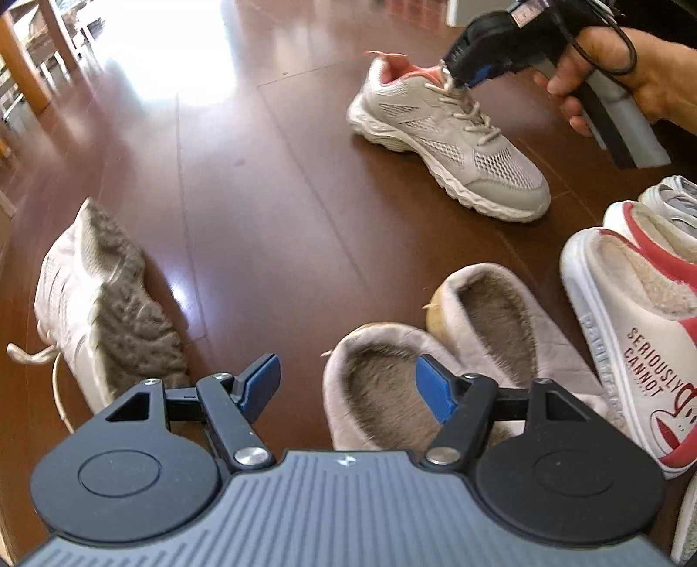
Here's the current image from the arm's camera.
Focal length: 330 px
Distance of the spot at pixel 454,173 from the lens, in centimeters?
28.7 centimeters

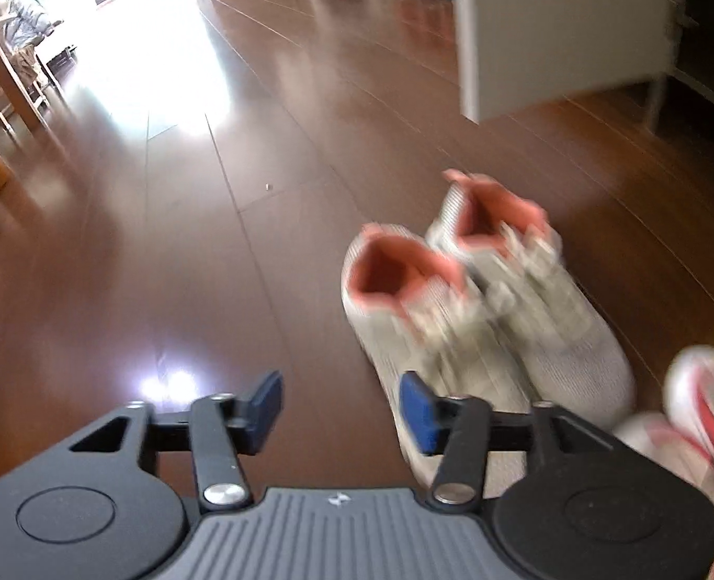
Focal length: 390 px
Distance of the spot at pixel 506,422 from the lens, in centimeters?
8.7 centimeters

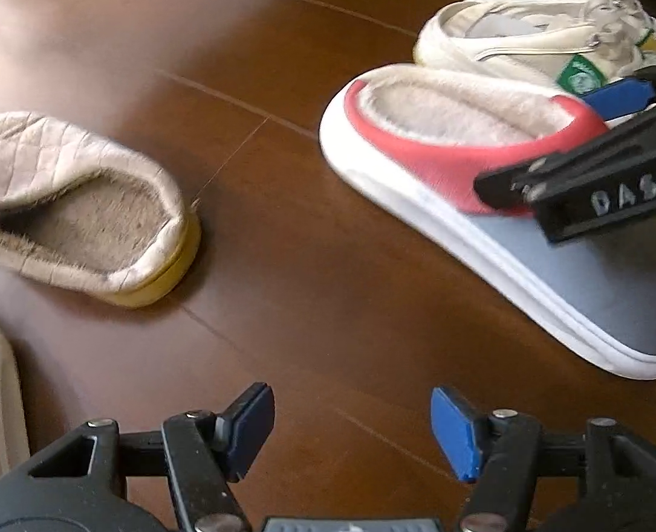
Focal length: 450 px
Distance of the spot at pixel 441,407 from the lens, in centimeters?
12.3 centimeters

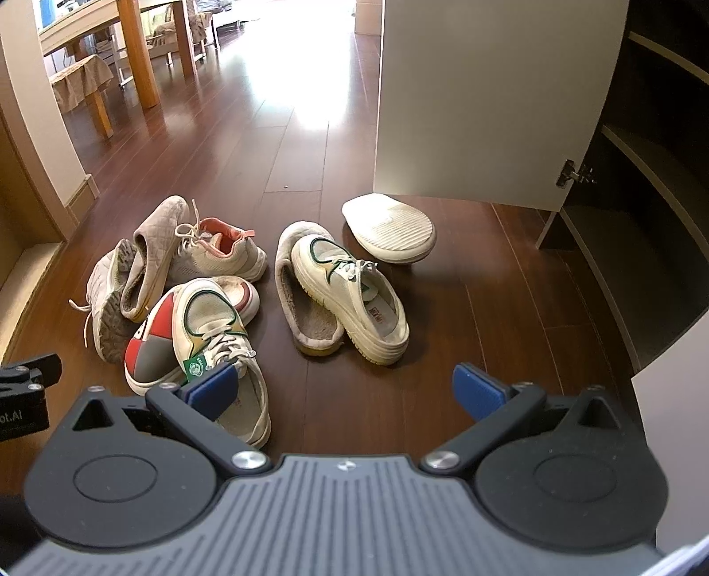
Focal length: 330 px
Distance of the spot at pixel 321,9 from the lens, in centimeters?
307.5 centimeters

